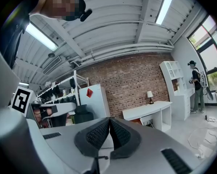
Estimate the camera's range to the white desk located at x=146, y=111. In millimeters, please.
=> 999
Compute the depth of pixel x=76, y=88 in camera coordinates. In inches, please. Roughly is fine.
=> 46
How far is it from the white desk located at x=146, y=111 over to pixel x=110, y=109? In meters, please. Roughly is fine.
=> 1.03
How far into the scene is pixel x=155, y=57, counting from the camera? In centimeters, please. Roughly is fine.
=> 166
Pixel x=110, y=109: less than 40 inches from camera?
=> no
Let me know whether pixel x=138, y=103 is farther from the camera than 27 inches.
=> yes
